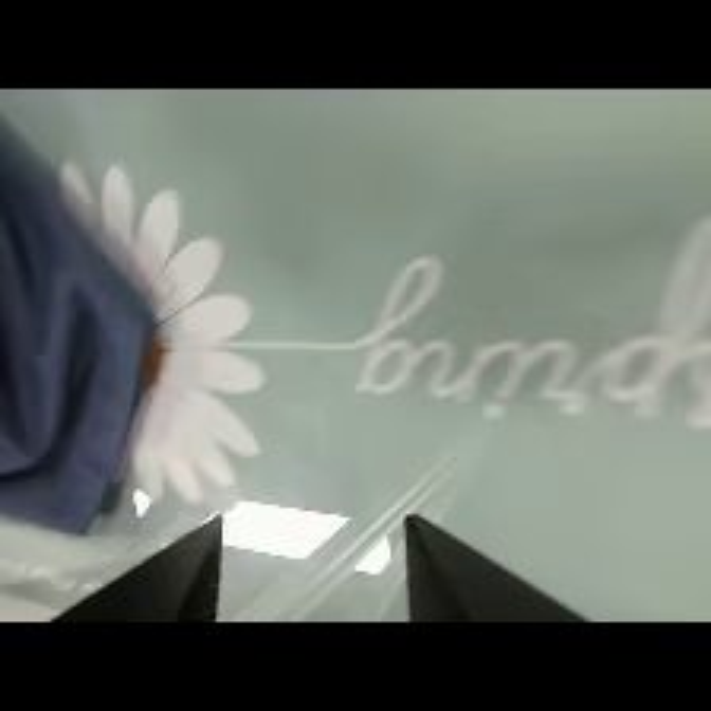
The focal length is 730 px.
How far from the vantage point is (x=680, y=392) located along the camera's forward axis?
0.543ft

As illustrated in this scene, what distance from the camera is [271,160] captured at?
205 millimetres

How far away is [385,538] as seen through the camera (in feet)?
0.756

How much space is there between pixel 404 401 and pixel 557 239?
0.205ft

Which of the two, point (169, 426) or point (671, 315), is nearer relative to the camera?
point (671, 315)

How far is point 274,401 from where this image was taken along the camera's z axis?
237 mm

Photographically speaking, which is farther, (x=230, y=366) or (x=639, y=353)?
(x=230, y=366)

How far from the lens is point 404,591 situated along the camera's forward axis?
0.762 feet

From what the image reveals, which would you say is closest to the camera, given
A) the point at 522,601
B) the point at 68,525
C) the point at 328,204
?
the point at 522,601

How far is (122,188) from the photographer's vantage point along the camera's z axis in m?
0.241

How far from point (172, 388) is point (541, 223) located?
0.144 m

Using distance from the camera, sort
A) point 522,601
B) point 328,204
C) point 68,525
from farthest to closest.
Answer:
point 68,525 > point 328,204 > point 522,601

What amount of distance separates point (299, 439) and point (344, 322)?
46 millimetres

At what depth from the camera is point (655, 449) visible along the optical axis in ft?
0.569

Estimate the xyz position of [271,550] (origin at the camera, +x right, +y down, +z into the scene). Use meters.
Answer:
(-0.014, 0.057, 0.264)

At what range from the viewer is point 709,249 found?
153 mm

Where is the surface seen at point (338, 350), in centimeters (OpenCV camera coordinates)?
(0.9, -1.3, 21.6)

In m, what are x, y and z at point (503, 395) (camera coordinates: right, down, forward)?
(0.051, 0.000, 0.191)

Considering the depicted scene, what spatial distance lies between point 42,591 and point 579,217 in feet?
1.045

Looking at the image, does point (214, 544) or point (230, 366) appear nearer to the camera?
point (214, 544)

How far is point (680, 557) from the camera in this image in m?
0.179

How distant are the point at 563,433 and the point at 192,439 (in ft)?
0.445

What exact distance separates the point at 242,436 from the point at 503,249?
0.374ft
